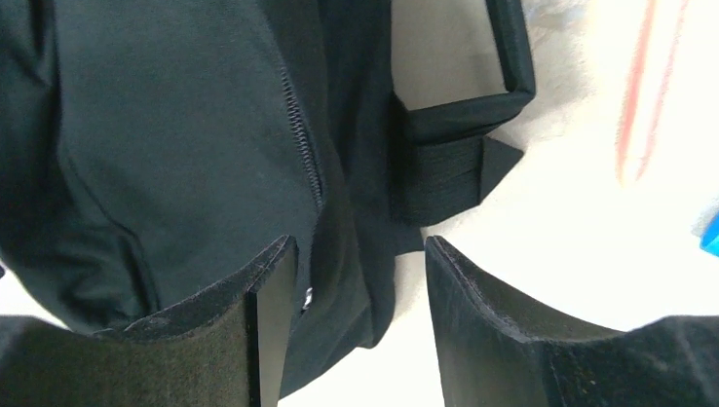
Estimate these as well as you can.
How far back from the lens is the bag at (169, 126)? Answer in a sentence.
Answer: Its depth is about 8.4in.
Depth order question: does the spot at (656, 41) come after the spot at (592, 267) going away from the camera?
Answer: No
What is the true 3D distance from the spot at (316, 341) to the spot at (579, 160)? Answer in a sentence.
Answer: They're about 6.1in apart.
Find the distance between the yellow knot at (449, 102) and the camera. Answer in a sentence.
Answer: No yellow knot in view, so I can't say.
